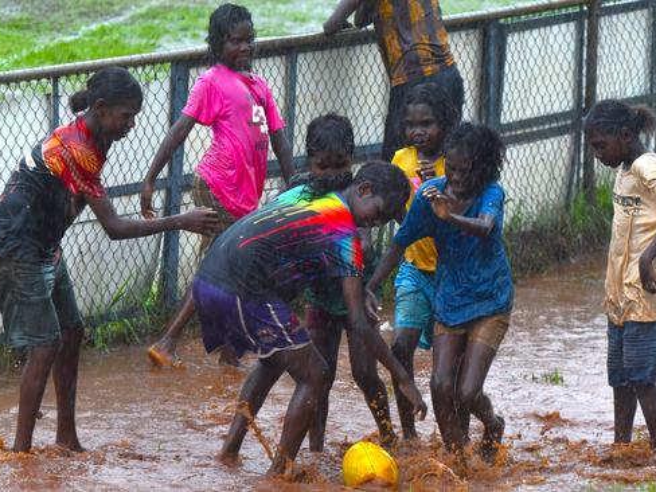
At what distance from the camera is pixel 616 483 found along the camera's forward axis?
514 inches

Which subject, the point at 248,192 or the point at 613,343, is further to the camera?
the point at 248,192

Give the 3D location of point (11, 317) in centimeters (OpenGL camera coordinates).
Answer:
(-133, -30, -1364)

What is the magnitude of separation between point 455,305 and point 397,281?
1148mm

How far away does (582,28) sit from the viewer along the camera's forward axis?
2258cm

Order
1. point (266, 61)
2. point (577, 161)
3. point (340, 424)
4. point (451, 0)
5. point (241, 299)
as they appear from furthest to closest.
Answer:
1. point (451, 0)
2. point (577, 161)
3. point (266, 61)
4. point (340, 424)
5. point (241, 299)

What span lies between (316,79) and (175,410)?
4104 millimetres

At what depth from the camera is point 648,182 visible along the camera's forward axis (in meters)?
13.4

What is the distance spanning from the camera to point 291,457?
42.9 feet

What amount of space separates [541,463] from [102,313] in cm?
492

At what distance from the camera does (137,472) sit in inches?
528

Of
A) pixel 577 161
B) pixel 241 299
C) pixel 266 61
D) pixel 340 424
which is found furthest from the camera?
pixel 577 161

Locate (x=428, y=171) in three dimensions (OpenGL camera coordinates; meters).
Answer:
(0.44, 0.33, -14.35)

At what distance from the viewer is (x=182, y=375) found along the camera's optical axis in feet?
56.6

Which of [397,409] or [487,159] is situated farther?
[397,409]

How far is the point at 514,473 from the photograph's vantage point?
44.3 ft

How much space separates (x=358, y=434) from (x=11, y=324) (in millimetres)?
2087

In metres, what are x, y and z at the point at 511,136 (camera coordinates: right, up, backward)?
(1.23, 0.73, -21.77)

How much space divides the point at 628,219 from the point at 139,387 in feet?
12.7

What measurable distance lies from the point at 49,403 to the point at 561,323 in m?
4.29

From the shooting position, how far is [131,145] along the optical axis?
18.1m

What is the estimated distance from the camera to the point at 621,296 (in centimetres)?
1369

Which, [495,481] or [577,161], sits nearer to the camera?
[495,481]
